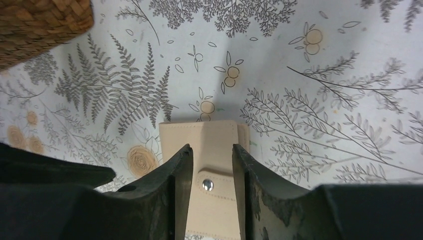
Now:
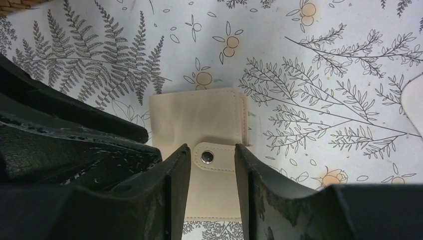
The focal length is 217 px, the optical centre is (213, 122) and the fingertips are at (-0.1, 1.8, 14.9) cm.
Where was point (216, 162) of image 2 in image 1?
[216, 190]
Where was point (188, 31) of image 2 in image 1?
[191, 61]
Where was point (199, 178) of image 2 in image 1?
[200, 202]
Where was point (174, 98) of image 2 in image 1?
[179, 127]
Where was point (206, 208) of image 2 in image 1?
[210, 226]
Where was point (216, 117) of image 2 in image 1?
[217, 148]
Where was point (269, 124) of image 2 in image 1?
[270, 154]
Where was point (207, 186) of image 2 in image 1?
[208, 209]
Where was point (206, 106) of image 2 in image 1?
[206, 137]
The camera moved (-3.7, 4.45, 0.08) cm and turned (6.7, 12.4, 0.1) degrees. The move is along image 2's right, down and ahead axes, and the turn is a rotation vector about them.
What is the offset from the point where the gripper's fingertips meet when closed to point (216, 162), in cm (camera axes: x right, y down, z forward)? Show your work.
In image 1: (216, 190)
Lens distortion: small
Without the rotation = (216, 190) rotated by (-6.7, -12.4, -0.1) degrees = (168, 221)
Shift in y = 221 - 162 = 59 px
Pixels from centre = 221 - 122 = 99 px
Depth = (focal length * move down - pixels from centre * move ahead) / shift = (217 * 4.45 - 99 * 0.08) / 59 = (965.65 - 7.92) / 59 = 957.73 / 59 = 16.2 cm
Right of the camera = (x - centre x) * depth / focal length = (216 - 213) * 16.2 / 217 = 0.2 cm
Down from the camera = (y - centre y) * depth / focal length = (162 - 122) * 16.2 / 217 = 3.0 cm
From the fingertips = (right, down, depth) - fingertips = (0.2, 3.0, 16.2) - (-0.1, 1.8, 14.9) = (0.3, 1.2, 1.3) cm
Between the fingers? maybe
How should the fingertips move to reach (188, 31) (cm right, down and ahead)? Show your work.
In image 1: (191, 61)
Lens distortion: small
Without the rotation = (191, 61) rotated by (-6.7, -12.4, -0.1) degrees = (143, 86)
Shift in y = 86 - 31 = 55 px
Pixels from centre = 86 - 122 = -36 px
Depth = (focal length * move down - pixels from centre * move ahead) / shift = (217 * 4.45 - (-36) * 0.08) / 55 = (965.65 - (-2.88)) / 55 = 968.53 / 55 = 17.6 cm
Right of the camera = (x - centre x) * depth / focal length = (188 - 213) * 17.6 / 217 = -2.0 cm
Down from the camera = (y - centre y) * depth / focal length = (31 - 122) * 17.6 / 217 = -7.4 cm
From the fingertips = (right, down, depth) - fingertips = (-2.0, -7.4, 17.6) - (-0.1, 1.8, 14.9) = (-1.9, -9.2, 2.7) cm
Between the fingers? no
